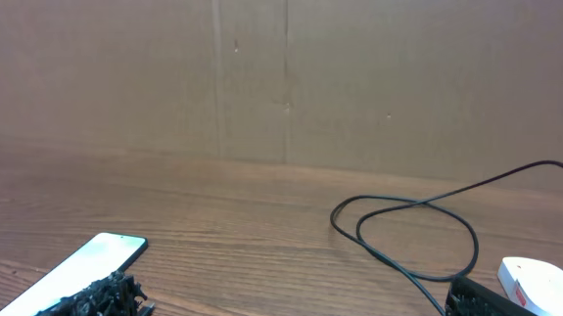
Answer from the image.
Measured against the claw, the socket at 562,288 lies right.
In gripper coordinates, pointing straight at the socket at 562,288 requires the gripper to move down.
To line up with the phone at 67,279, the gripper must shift left.
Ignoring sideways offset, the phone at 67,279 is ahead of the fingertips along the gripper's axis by 0.19 metres.
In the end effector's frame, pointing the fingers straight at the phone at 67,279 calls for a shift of 0.25 metres left and 0.18 metres down.
